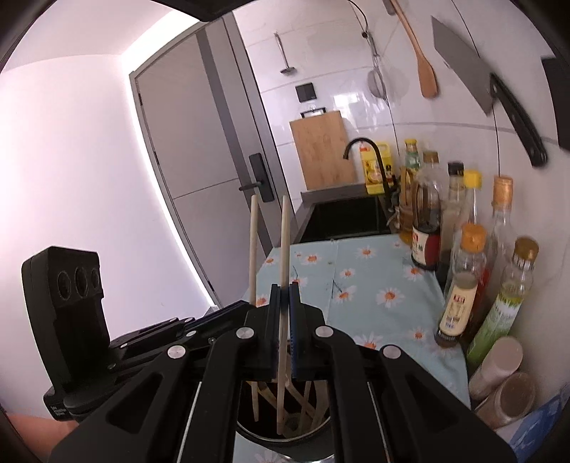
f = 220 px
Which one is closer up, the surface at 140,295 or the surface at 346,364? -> surface at 346,364
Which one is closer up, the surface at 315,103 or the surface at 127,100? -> surface at 315,103
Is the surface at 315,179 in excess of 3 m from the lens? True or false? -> false
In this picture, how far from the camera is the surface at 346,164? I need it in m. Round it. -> 0.98
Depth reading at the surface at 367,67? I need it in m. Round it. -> 0.73
